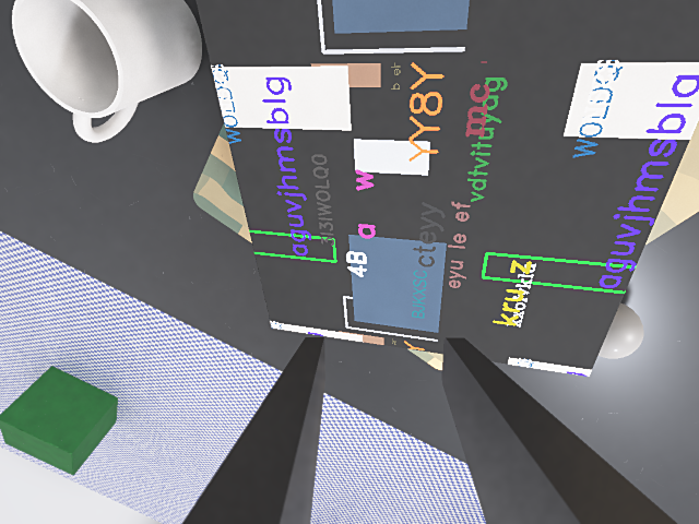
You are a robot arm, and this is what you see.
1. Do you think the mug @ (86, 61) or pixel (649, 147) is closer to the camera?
pixel (649, 147)
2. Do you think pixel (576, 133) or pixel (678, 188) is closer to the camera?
pixel (576, 133)
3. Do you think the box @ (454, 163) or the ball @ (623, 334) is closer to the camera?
the box
